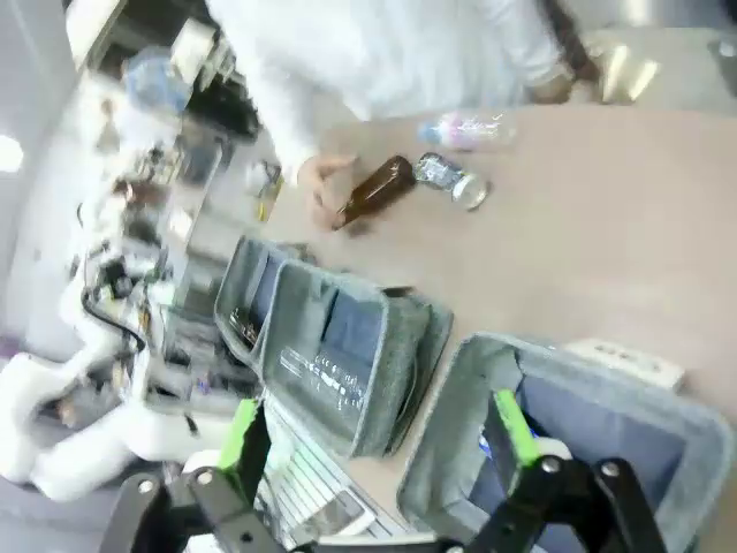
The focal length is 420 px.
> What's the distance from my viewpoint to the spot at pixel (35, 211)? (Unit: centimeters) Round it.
381 centimetres, roughly.
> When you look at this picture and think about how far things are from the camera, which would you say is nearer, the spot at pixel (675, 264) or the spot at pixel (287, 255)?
The spot at pixel (675, 264), by the look of it.
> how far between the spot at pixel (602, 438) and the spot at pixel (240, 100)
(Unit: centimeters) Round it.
Roughly 409 centimetres.
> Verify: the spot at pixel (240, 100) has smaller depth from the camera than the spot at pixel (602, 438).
No.
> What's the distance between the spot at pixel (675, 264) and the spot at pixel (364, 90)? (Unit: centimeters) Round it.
It comes to 61 centimetres.
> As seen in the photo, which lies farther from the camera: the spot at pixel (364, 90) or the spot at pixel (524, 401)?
It's the spot at pixel (364, 90).
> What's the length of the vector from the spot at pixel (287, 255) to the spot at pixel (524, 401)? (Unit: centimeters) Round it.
They're about 53 centimetres apart.
